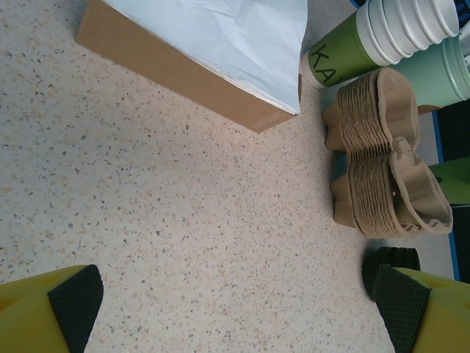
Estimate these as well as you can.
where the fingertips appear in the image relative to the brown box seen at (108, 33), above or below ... below
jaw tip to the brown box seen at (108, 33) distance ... 21.1 cm
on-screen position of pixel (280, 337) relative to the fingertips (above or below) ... below
